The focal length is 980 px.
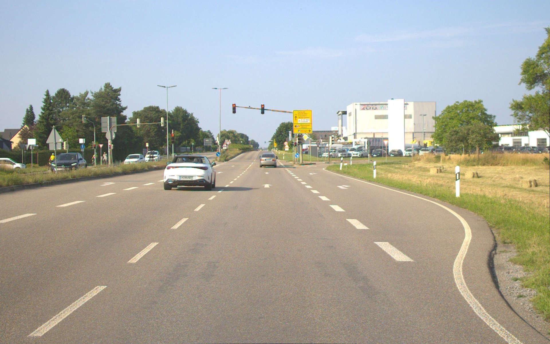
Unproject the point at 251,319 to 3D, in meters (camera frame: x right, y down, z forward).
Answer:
(-0.20, 1.37, 8.96)

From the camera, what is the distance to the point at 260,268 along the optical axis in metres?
12.7

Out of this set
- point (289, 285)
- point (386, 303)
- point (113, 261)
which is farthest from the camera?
point (113, 261)

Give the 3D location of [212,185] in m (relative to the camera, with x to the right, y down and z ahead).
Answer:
(-2.34, 0.66, 37.61)

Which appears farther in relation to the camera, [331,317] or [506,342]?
[331,317]

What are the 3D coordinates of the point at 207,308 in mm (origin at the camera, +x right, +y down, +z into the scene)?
(-638, 1347, 9513)

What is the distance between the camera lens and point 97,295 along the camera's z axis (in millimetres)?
10222

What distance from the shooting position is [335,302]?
391 inches

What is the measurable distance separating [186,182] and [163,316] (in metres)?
28.0

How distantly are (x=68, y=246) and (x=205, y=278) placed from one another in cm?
421

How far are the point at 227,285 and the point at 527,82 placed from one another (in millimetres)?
56749

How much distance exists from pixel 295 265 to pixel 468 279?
2445 mm

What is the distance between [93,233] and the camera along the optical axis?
57.7 feet

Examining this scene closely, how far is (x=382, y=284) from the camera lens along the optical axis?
11.3 m

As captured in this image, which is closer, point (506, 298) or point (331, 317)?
point (331, 317)

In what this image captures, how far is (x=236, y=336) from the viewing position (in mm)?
8106

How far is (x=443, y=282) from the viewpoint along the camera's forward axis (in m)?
11.6

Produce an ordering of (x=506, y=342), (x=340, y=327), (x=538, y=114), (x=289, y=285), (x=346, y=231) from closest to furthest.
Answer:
(x=506, y=342), (x=340, y=327), (x=289, y=285), (x=346, y=231), (x=538, y=114)

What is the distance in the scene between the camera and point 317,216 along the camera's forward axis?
23386 millimetres

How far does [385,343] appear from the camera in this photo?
789 cm

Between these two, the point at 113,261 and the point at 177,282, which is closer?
the point at 177,282

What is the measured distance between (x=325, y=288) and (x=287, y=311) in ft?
5.64

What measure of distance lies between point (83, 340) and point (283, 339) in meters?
1.60
